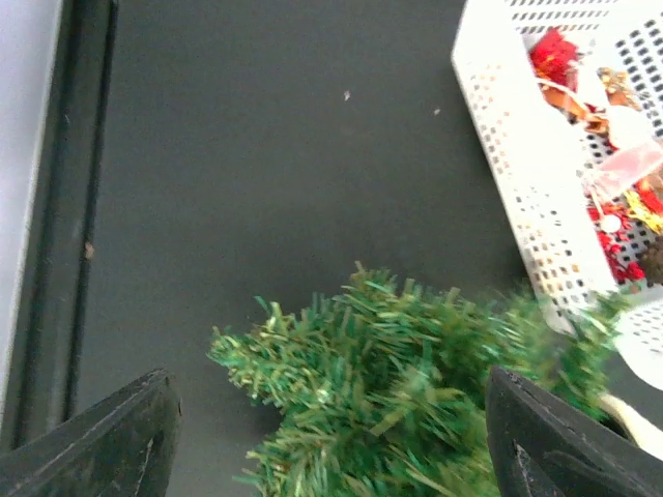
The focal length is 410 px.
I want to know how far the surface at (209, 276) is from the camera. Use mm. No need to be exact.
294

I want to know how far the surface at (179, 26) is from the camera. Use mm. No need to be exact.
338

I want to know how far the surface at (623, 234) is from the camera. Use mm. No need to be exact.
378

I want to know how far the surface at (180, 316) is from the camera. Use mm. No need to be exact.
283

